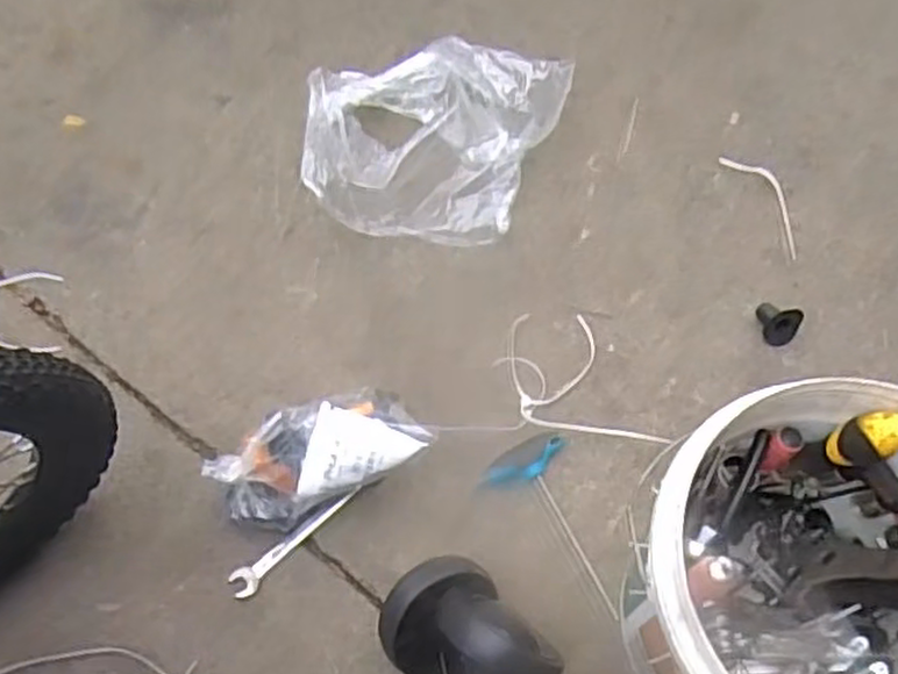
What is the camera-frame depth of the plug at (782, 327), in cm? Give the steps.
Opposite edges: (755, 316), (804, 316)
Actual size across the line of sight ~ 5.2 cm
Apparent size = 804 - 755 = 49 px
Focal length ~ 830 px
Depth = focal length * actual size / apparent size = 830 * 5.2 / 49 = 88.1 cm
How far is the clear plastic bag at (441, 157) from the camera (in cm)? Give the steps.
Opposite edges: (305, 119), (559, 119)
Actual size across the line of sight ~ 28.9 cm
Apparent size = 559 - 305 = 254 px
Depth = focal length * actual size / apparent size = 830 * 28.9 / 254 = 94.4 cm
